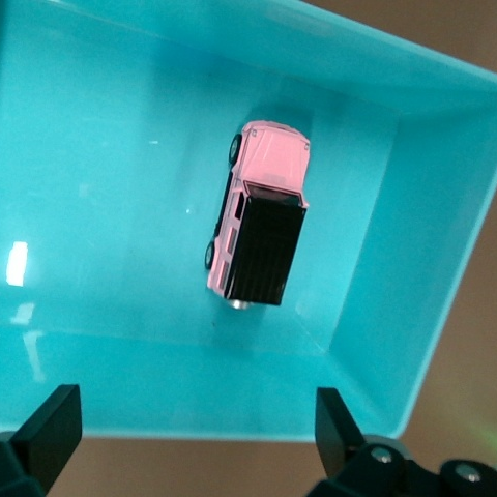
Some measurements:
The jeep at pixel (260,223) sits 13.3 cm from the gripper's fingertips.
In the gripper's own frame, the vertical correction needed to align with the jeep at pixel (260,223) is 6.5 cm up.
